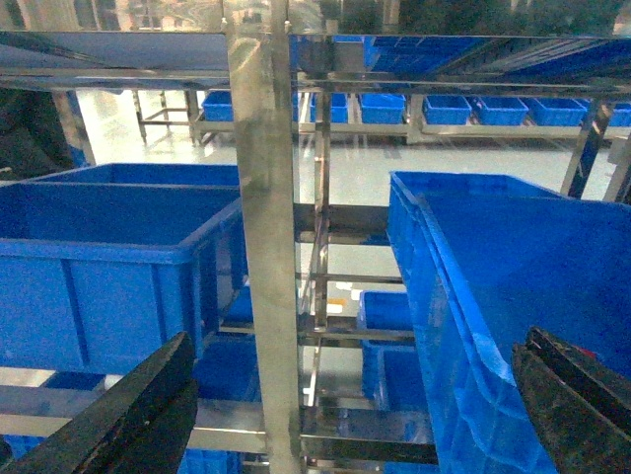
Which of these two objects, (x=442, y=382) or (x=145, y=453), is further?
(x=442, y=382)

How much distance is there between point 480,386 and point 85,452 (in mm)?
268

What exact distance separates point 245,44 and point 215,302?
38.1 centimetres

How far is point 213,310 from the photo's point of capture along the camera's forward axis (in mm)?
539

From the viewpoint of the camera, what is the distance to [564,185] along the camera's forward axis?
1040mm

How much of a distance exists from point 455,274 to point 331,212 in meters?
0.76

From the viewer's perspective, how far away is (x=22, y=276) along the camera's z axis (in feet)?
1.45

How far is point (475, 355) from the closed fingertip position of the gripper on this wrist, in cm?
22.1

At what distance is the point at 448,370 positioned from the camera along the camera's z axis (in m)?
0.36

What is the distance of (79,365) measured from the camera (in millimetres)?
481

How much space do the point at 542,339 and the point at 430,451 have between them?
1.247 feet

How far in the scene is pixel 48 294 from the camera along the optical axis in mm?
448

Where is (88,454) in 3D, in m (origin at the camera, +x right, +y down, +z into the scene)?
(-0.037, 0.033, 0.063)

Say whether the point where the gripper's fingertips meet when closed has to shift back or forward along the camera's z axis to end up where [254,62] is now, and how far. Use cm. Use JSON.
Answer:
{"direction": "forward", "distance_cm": 13.8}

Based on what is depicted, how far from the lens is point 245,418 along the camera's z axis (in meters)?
0.44

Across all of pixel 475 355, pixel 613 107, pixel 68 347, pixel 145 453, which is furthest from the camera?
pixel 613 107

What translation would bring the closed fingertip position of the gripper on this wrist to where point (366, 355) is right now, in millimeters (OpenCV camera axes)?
(100, 257, 939)

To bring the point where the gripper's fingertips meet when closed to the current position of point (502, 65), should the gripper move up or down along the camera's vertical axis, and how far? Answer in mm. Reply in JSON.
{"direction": "up", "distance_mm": 217}

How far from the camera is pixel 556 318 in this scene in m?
0.61

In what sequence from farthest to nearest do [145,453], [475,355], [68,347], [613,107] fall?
1. [613,107]
2. [68,347]
3. [475,355]
4. [145,453]

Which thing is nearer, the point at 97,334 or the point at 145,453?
the point at 145,453

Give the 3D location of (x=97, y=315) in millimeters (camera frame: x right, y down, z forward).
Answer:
(-260, 78, 455)

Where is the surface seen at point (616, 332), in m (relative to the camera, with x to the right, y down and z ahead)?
(0.425, 0.123, 0.577)

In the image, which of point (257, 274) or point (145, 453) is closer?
point (145, 453)

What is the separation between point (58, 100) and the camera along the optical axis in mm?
969

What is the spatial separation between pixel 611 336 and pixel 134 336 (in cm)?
64.0
